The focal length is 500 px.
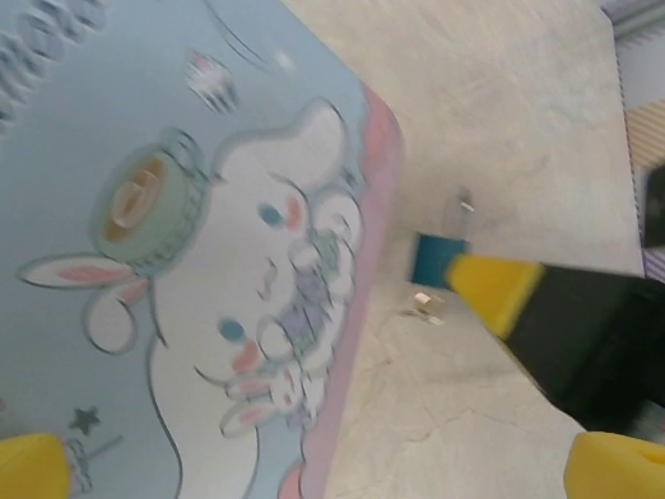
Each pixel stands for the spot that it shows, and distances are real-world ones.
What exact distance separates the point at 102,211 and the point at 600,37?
704 millimetres

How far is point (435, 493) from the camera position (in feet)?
0.943

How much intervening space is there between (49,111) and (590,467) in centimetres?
12.6

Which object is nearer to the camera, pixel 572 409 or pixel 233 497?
pixel 233 497

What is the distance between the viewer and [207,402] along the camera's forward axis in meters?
0.120

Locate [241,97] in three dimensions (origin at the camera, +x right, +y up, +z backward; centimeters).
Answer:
(-2.6, 4.2, -14.0)

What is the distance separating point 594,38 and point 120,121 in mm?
666

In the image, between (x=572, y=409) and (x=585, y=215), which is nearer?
(x=572, y=409)

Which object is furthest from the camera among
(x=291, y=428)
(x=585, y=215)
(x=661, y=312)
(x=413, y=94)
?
(x=585, y=215)

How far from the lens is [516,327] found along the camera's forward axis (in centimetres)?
20.7

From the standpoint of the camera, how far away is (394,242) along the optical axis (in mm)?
299

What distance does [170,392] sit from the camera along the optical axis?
11.4cm

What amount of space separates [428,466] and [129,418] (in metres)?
0.225

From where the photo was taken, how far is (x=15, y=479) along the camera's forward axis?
0.075 m

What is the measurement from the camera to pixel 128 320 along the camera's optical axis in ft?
0.359

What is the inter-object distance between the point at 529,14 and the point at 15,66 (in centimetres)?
50.6

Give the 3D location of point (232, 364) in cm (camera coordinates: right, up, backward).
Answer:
(-2.6, -3.0, -12.6)

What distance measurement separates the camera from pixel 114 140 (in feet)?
0.372

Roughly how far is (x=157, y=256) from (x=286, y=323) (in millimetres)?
41

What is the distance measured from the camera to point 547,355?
0.671 ft

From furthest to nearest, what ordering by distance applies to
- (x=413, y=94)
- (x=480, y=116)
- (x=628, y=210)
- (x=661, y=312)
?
(x=628, y=210) > (x=480, y=116) > (x=413, y=94) > (x=661, y=312)

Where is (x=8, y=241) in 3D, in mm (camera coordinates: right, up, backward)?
(-64, 2, -96)

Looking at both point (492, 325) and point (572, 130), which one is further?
point (572, 130)
